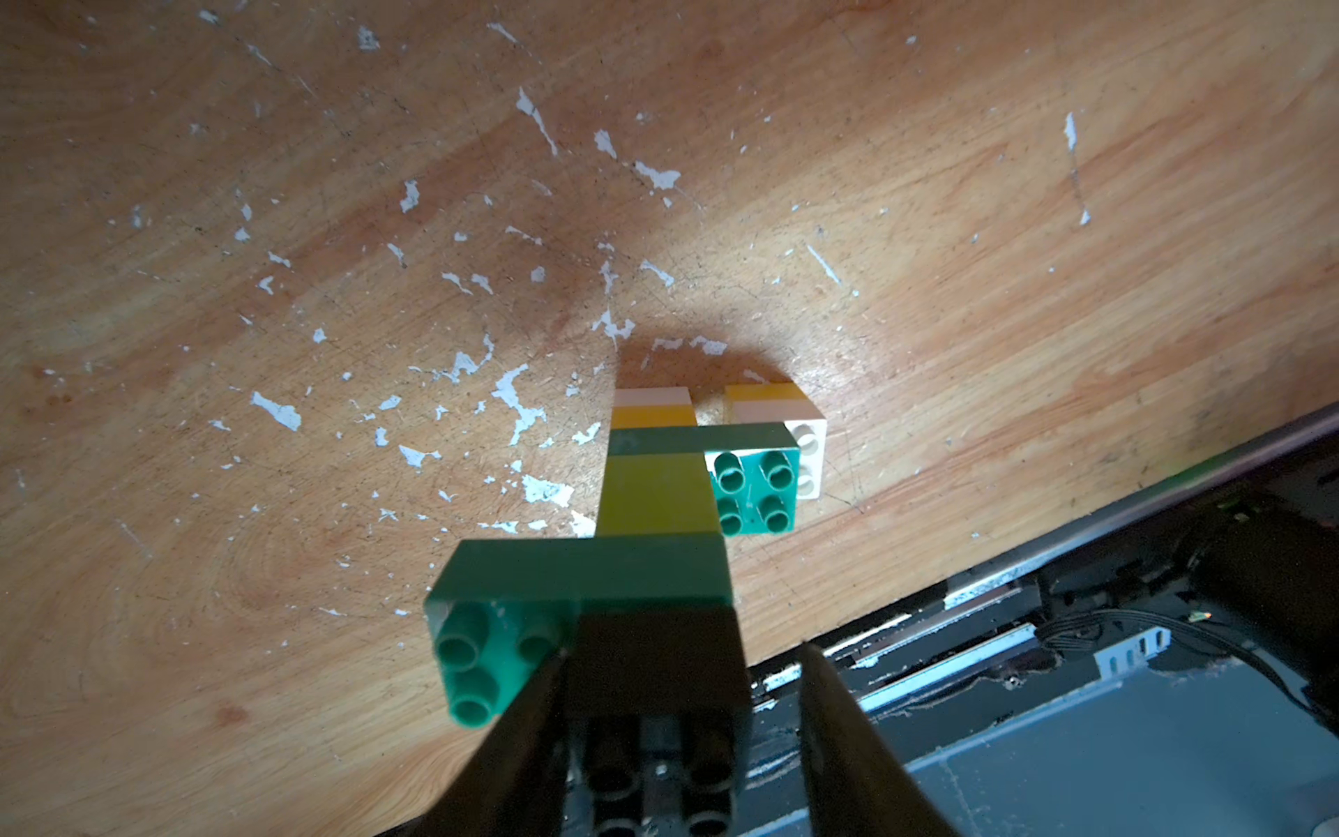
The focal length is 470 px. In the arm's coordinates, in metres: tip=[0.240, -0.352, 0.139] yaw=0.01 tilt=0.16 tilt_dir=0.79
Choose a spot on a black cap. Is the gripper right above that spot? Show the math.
Black cap: pixel (655, 666)
Going straight down, the gripper lands at: (678, 672)
Error right in the picture ≈ -0.005 m
Error up in the picture ≈ 0.013 m
Picture right, in the arm's axes = (cos(yaw), sin(yaw)) = (cos(0.01), sin(0.01)) = (1.000, 0.010)
Picture up, in the arm's axes = (-sin(yaw), cos(yaw)) = (-0.010, 1.000)
Move = error right · picture right + error up · picture up = -0.005 · (1.000, 0.010) + 0.013 · (-0.010, 1.000) = (-0.005, 0.013) m
Goal = tip + move = (0.240, -0.352) + (-0.005, 0.013) = (0.235, -0.339) m
Length of the move = √((-0.005)² + 0.013²) = 0.014 m
Lined up (within 0.02 m)? 0.014 < 0.02, so yes
